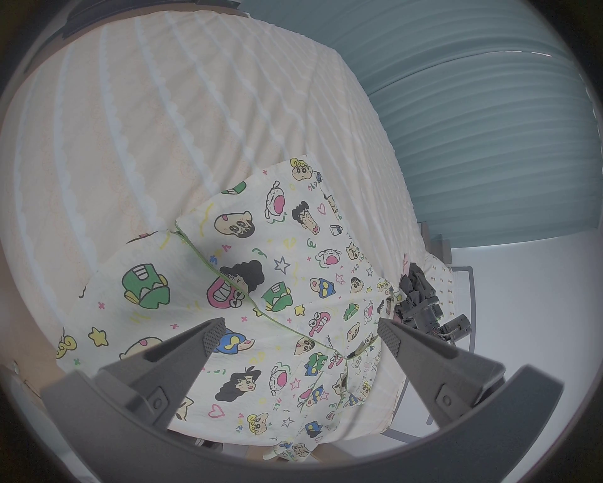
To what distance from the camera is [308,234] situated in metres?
0.278

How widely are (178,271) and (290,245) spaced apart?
15.7cm

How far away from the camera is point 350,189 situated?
407mm

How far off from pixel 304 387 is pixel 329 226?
1.025 feet

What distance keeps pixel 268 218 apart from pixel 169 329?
7.12 inches

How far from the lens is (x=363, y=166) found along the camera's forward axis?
48.4cm

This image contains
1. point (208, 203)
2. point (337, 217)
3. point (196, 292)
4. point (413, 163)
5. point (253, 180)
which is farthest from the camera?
point (413, 163)

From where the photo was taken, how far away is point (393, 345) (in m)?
0.073

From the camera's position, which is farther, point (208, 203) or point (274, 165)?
point (274, 165)

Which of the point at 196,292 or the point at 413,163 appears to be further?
the point at 413,163

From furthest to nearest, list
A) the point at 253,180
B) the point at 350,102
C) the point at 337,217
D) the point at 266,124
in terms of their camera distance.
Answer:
the point at 350,102 → the point at 337,217 → the point at 266,124 → the point at 253,180

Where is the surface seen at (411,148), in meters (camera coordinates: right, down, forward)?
(0.895, -0.748, 1.045)

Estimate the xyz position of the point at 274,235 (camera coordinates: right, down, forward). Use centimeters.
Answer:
(-3.8, -0.9, 23.1)

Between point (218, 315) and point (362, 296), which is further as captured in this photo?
point (362, 296)

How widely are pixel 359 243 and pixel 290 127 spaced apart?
314mm

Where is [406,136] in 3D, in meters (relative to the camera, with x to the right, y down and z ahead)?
(0.833, -0.829, 1.009)

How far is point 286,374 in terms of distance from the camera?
0.217 metres

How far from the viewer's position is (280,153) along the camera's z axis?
0.834ft

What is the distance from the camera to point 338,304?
0.315m

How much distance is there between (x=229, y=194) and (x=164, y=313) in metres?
0.152

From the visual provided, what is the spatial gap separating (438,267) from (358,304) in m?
1.213

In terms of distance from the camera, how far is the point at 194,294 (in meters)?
0.145

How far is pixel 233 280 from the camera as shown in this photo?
0.589 ft
